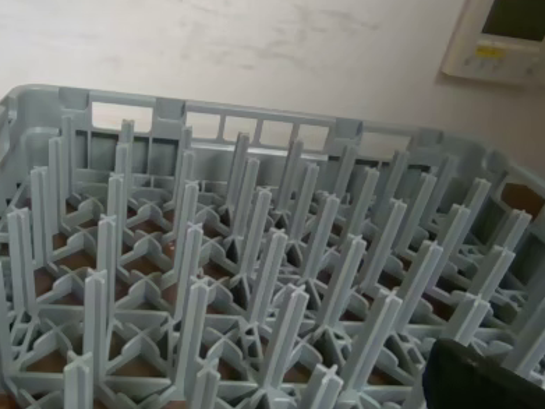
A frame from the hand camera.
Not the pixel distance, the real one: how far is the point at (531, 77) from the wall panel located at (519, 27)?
7.5 cm
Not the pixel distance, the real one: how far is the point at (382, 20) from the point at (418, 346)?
40.9 cm
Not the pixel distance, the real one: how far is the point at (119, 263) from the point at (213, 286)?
7.8 cm
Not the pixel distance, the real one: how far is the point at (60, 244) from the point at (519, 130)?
63.9 cm
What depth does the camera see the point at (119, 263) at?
34.5 cm
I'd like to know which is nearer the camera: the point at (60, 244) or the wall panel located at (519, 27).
the point at (60, 244)
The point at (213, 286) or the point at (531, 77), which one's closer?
the point at (213, 286)
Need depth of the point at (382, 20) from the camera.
58.4 cm
